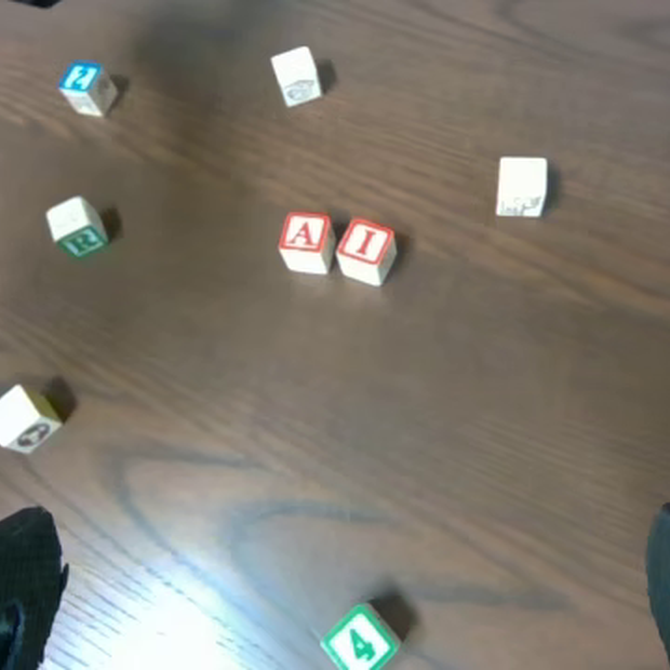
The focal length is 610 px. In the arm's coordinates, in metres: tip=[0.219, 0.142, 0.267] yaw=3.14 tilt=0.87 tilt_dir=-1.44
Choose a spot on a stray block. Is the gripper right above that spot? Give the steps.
Stray block: pixel (522, 170)
Where the gripper would land: (422, 593)
Error right in the image ≈ 0.081 m
Error up in the image ≈ 0.262 m
Image right, in the arm's axes = (cos(yaw), sin(yaw)) = (cos(3.14), sin(3.14)) = (-1.000, 0.002)
Image up, in the arm's axes = (-sin(yaw), cos(yaw)) = (-0.002, -1.000)
Move = error right · image right + error up · image up = 0.081 · (-1.000, 0.002) + 0.262 · (-0.002, -1.000) = (-0.082, -0.262) m
New position = tip + move = (0.219, 0.142) + (-0.082, -0.262) = (0.137, -0.120) m
Distance to move = √((-0.082)² + (-0.262)²) = 0.275 m
Lined up (within 0.02 m)? 0.275 ≥ 0.02, so no
